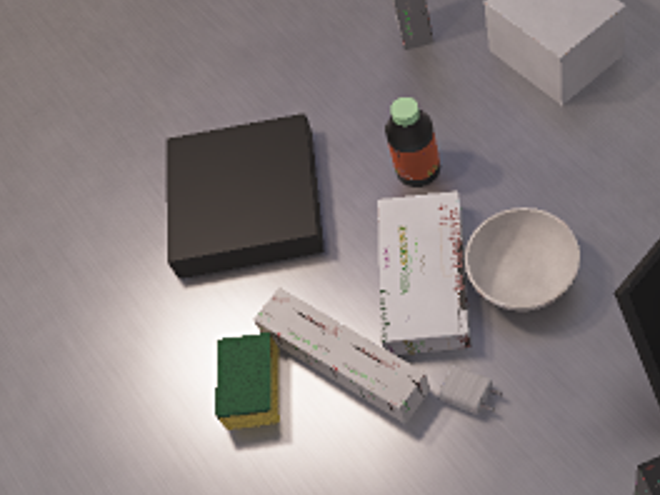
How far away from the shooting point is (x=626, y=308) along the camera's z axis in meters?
0.944

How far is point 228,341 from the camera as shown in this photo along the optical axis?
3.903 feet

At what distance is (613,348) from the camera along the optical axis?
1.137m

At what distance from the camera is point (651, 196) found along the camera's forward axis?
1.221 m

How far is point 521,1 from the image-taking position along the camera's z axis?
1287 mm

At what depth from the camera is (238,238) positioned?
4.116 feet

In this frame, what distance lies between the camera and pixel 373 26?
4.699ft

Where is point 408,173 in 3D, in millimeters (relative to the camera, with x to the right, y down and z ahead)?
(91, -86, 1268)

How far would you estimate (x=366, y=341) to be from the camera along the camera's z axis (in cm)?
115.3

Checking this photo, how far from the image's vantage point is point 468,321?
3.845ft
